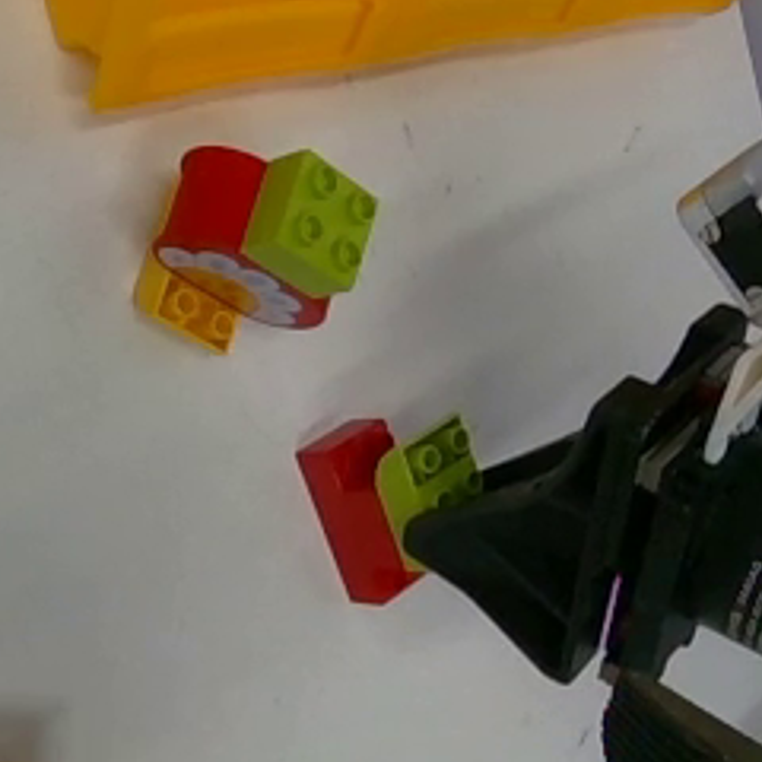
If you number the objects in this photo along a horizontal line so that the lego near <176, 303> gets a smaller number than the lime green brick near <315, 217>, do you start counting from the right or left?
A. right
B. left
B. left
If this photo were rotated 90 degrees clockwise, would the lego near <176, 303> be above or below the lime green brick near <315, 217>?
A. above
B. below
A. above
